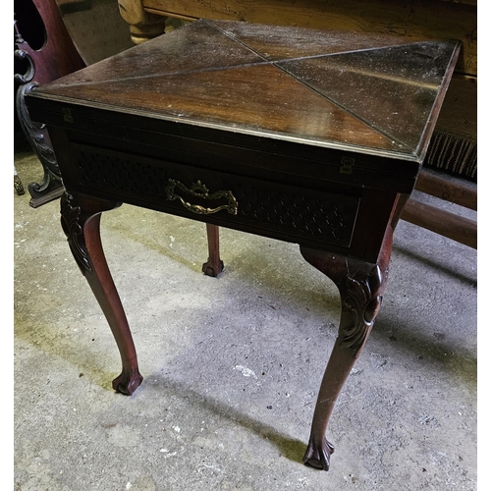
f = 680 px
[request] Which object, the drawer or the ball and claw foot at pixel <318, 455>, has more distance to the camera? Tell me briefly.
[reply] The ball and claw foot is further away.
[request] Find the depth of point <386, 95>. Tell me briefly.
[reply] Around 950 millimetres.
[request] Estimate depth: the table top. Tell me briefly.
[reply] That's 983 millimetres.
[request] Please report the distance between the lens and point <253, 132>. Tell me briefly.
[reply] Close to 857 millimetres.
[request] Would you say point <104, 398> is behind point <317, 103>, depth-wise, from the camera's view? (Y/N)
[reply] Y.
